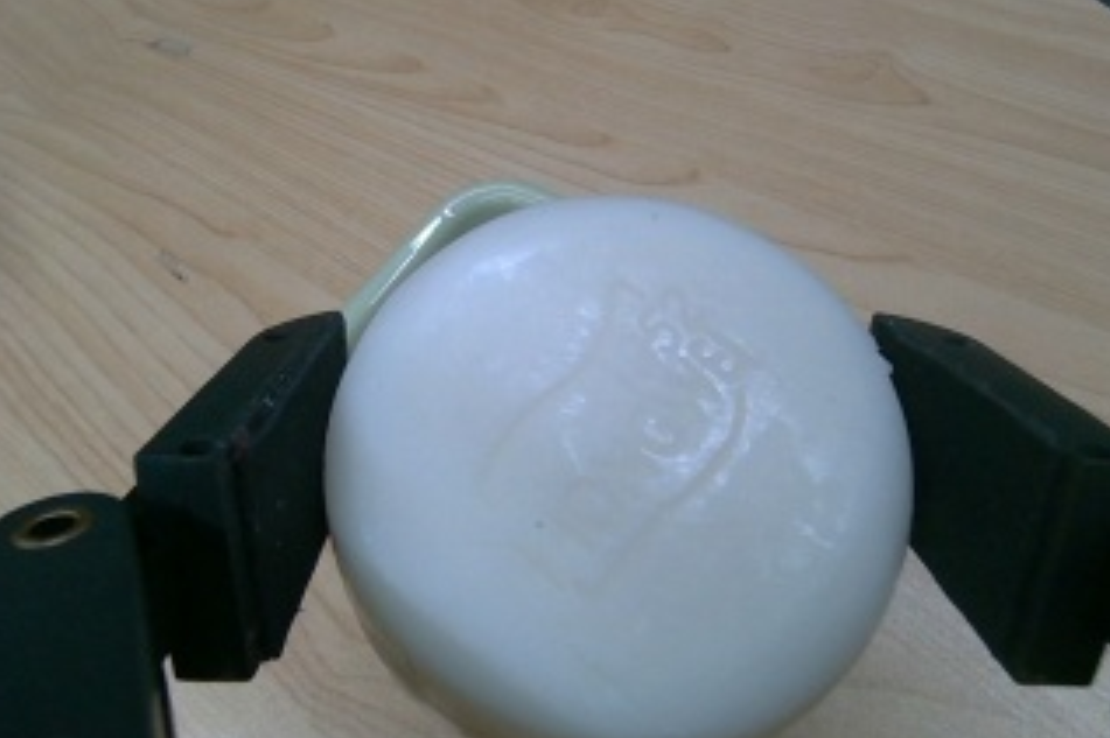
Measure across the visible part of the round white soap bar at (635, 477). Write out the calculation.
Actual size ≈ 6.1 cm
Edge pixels: (327, 477), (908, 477)
Apparent size = 908 - 327 = 581 px
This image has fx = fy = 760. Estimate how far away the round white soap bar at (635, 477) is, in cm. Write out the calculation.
Depth = focal length · actual size / apparent size = 760 · 6.1 / 581 = 8.0 cm
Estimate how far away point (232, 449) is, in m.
0.069
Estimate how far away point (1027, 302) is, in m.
0.196
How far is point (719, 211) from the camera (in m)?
0.227
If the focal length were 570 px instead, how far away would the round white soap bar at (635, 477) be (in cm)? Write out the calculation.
Depth = focal length · actual size / apparent size = 570 · 6.1 / 581 = 6.0 cm
